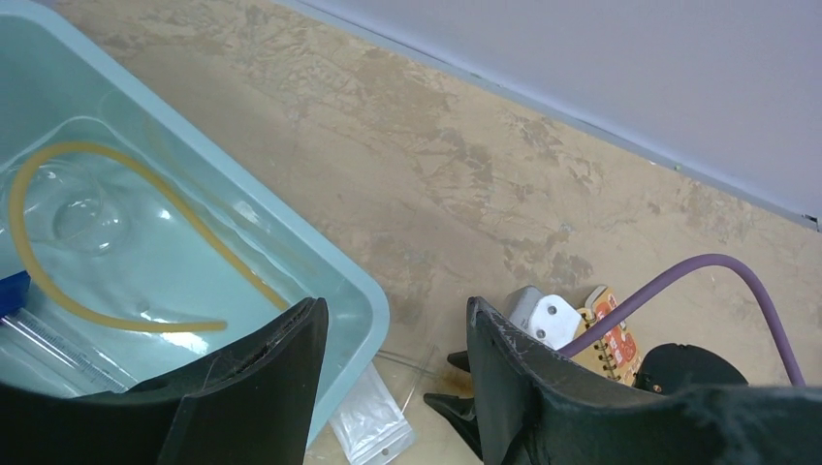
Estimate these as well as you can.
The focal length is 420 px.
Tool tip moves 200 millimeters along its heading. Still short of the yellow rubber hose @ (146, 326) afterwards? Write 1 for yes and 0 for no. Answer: 0
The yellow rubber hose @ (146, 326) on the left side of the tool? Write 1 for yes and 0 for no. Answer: 1
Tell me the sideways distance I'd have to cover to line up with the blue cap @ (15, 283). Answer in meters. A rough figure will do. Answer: Something like 0.28 meters to the left.
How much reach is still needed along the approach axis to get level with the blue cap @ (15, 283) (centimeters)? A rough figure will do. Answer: Roughly 9 centimeters ahead of the tips.
